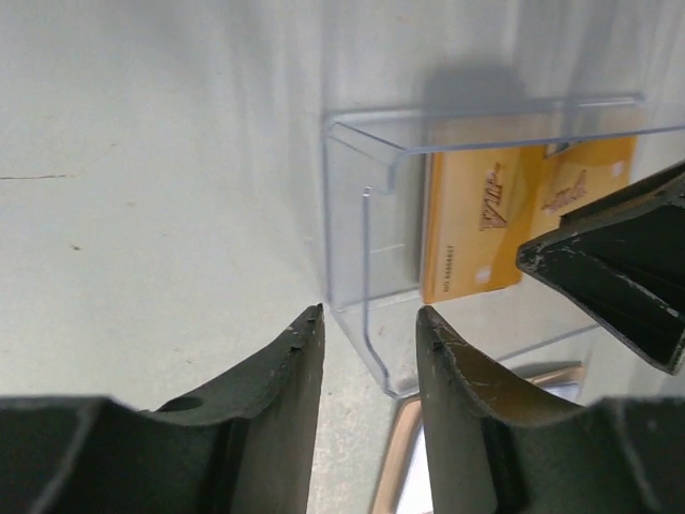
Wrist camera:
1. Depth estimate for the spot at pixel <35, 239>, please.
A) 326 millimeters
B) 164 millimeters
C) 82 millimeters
B
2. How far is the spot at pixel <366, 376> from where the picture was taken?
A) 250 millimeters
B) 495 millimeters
A
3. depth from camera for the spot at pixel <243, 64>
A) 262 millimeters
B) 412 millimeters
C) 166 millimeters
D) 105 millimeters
C
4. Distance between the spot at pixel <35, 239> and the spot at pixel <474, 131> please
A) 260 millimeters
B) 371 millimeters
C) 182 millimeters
C
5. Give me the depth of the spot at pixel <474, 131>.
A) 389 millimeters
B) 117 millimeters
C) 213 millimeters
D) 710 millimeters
C
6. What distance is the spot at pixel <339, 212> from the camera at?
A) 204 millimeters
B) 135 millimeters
A
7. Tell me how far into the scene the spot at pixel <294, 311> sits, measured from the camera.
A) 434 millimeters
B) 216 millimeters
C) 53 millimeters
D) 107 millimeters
B
